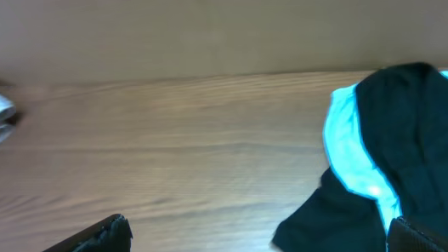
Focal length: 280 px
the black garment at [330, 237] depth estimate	37 cm
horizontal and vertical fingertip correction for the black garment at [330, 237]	right 10 cm, down 22 cm
